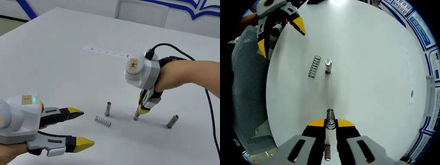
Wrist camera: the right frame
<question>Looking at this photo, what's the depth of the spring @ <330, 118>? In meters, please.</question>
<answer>0.121 m</answer>
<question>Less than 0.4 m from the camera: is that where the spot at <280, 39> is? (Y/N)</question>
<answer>Y</answer>
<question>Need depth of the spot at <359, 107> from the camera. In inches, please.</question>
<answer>6.4 in</answer>
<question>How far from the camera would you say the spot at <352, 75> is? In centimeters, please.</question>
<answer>16.6 cm</answer>
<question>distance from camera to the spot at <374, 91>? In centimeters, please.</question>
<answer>16.6 cm</answer>
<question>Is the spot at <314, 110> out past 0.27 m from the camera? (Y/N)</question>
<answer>N</answer>
